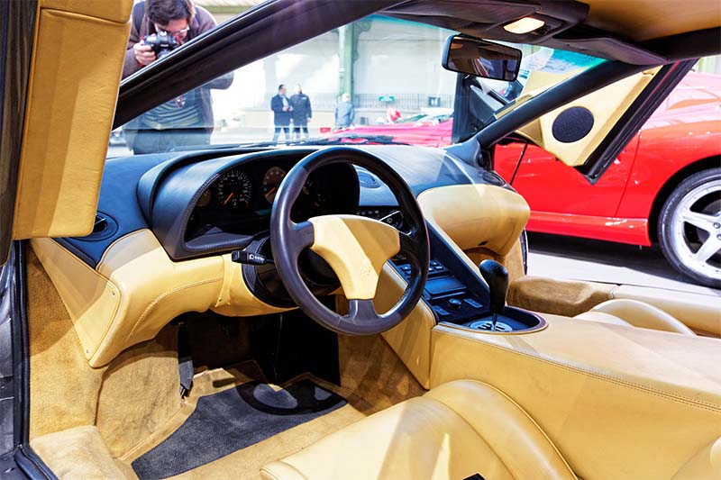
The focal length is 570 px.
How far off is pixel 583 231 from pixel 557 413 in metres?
3.13

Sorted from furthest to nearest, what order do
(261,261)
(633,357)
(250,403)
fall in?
(250,403) > (261,261) > (633,357)

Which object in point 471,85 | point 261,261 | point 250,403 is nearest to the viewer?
point 261,261

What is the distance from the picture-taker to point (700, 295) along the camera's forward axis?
6.01 ft

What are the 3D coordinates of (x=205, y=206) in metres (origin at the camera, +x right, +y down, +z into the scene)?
(-0.44, -0.09, 1.62)

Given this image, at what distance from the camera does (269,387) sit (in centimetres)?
213

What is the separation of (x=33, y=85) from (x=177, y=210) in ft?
2.24

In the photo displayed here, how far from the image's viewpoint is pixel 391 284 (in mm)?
1723

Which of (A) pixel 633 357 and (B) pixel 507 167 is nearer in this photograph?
(A) pixel 633 357

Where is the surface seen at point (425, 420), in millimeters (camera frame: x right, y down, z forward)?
(131, 360, 1133)

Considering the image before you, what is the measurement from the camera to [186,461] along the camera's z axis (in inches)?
68.1

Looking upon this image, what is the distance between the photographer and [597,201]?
3.97 meters

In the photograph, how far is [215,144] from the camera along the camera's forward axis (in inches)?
84.2

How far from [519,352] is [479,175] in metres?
1.30

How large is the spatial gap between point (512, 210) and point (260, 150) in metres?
1.15

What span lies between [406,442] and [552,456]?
316 mm

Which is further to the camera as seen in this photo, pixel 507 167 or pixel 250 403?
pixel 507 167

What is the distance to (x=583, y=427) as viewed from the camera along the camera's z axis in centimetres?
115

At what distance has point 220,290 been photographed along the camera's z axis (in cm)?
165

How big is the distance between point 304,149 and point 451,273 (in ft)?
2.02

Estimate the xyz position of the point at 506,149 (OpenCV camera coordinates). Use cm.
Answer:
(84, -52, 326)

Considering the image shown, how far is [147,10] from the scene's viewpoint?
168 cm
